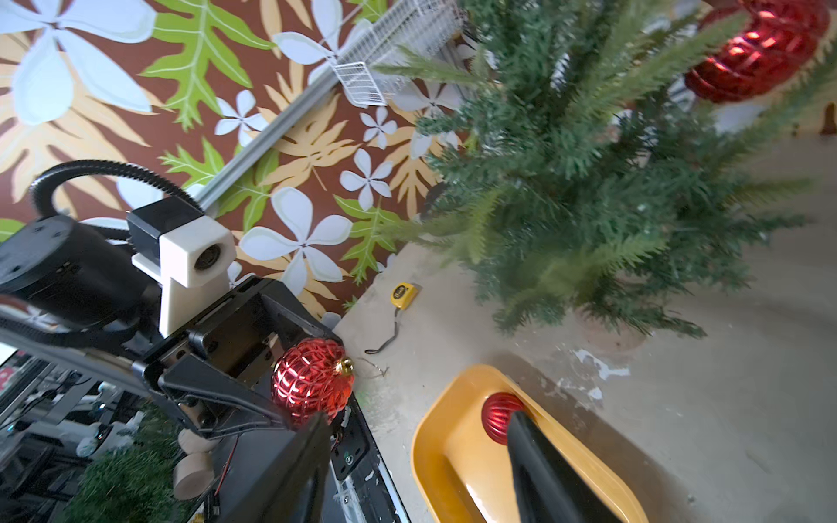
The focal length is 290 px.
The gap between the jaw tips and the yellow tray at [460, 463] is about 38.0 centimeters.
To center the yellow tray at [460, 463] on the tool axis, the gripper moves 5.9 centimeters right and 32.8 centimeters down.
